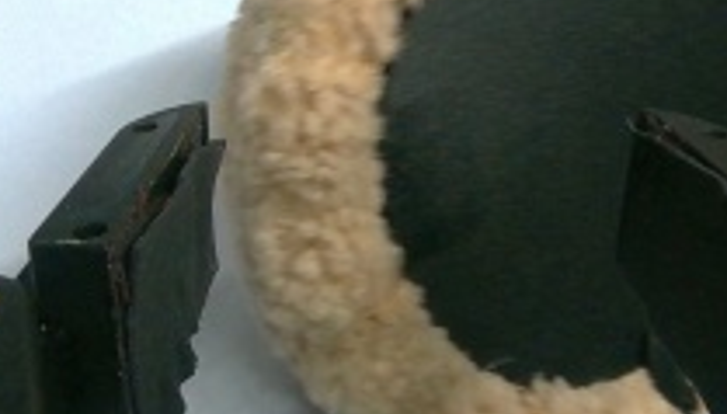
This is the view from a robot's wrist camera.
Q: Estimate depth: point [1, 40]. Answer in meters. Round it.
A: 0.18 meters
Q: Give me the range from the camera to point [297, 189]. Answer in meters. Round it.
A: 0.12 meters
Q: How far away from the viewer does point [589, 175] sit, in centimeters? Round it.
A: 15 centimeters
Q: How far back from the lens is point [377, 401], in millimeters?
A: 131 millimeters
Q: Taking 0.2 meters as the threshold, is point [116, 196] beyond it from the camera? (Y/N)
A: N
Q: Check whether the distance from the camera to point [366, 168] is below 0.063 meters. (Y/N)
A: N
